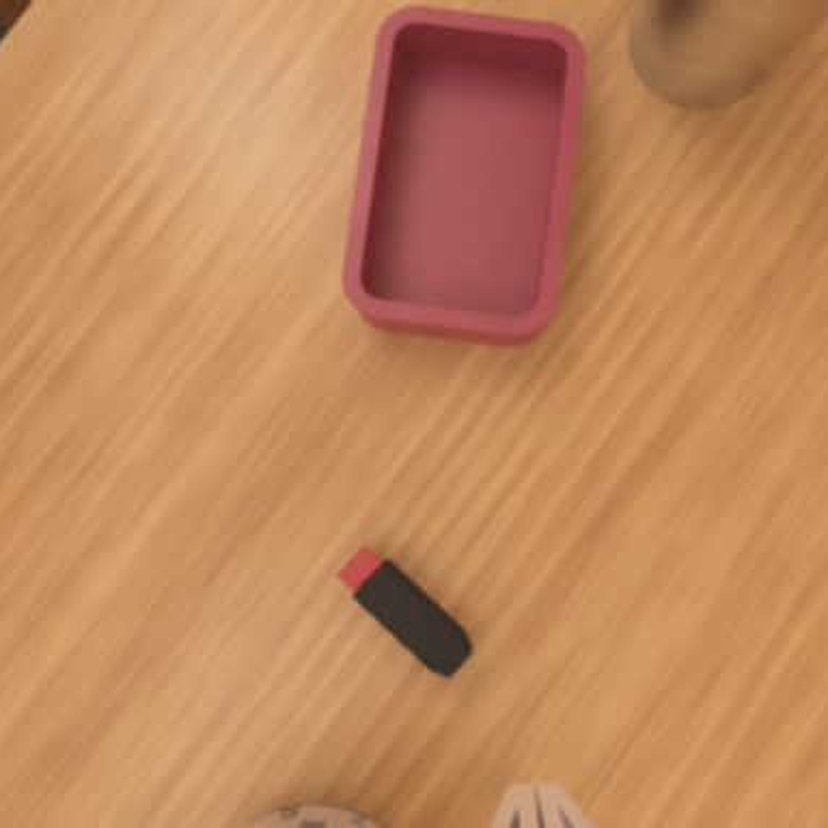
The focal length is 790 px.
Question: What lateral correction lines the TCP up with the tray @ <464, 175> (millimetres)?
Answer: 13 millimetres left.

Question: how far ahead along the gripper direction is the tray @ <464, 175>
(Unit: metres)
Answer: Roughly 0.12 metres.

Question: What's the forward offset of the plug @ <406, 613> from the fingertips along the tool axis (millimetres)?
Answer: Roughly 107 millimetres.

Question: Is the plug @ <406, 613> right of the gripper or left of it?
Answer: Left.

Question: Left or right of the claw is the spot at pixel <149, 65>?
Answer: Left.

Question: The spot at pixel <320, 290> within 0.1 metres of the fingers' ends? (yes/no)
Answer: No.

